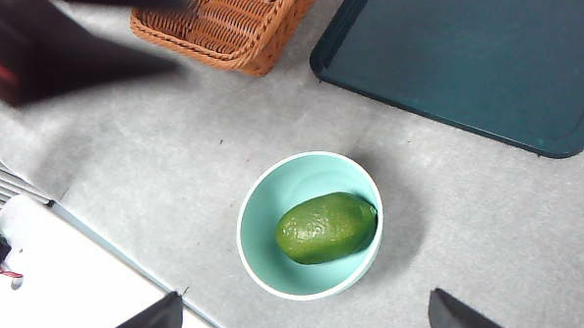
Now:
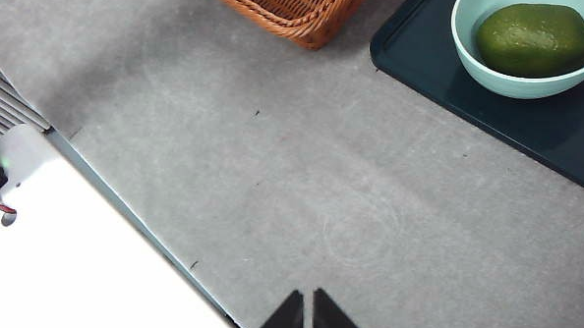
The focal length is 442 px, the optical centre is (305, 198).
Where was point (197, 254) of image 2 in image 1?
[187, 280]
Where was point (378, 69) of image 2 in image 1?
[320, 80]
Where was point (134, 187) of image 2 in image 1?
[123, 231]
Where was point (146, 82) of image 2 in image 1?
[119, 134]
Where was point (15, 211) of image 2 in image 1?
[21, 275]
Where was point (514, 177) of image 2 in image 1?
[455, 151]
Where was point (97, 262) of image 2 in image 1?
[101, 306]
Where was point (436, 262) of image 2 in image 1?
[399, 243]
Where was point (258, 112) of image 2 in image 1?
[221, 141]
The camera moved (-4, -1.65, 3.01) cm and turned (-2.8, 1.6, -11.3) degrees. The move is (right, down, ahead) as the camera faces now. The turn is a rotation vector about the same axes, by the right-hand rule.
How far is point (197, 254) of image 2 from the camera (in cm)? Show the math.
Match in image 1: (187, 280)
Lens distortion: small
With the camera's turn undone = (187, 280) rotated by (2.8, -1.6, 11.3) degrees = (163, 233)
Disparity in x = 163 − 197 = -34 px
Pixels from centre = 163 − 305 = -142 px
Depth = (focal length × move right − pixels from centre × move ahead) / disparity = (442 × (-4) − (-142) × 3.01) / (-34) = (-1768 − (-427.42)) / (-34) = -1340.58 / (-34) = 39.4 cm
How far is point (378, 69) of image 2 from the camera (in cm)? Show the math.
Match in image 1: (320, 80)
Lens distortion: small
With the camera's turn undone = (320, 80) rotated by (2.8, -1.6, 11.3) degrees = (333, 61)
Disparity in x = 333 − 378 = -45 px
Pixels from centre = 333 − 305 = 28 px
Depth = (focal length × move right − pixels from centre × move ahead) / disparity = (442 × (-4) − 28 × 3.01) / (-45) = (-1768 − 84.28) / (-45) = -1852.28 / (-45) = 41.2 cm
